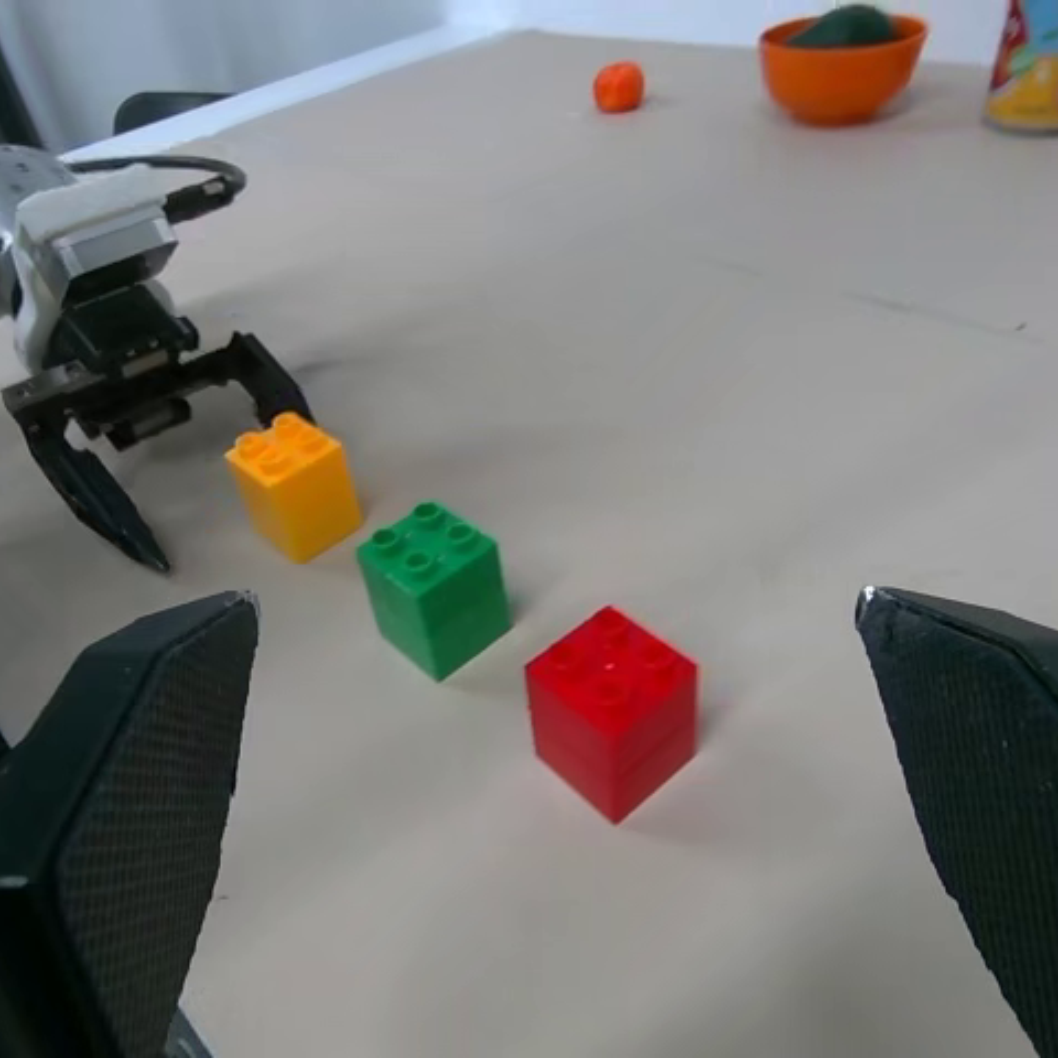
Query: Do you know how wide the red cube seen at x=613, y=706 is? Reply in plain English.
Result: 4.6 cm
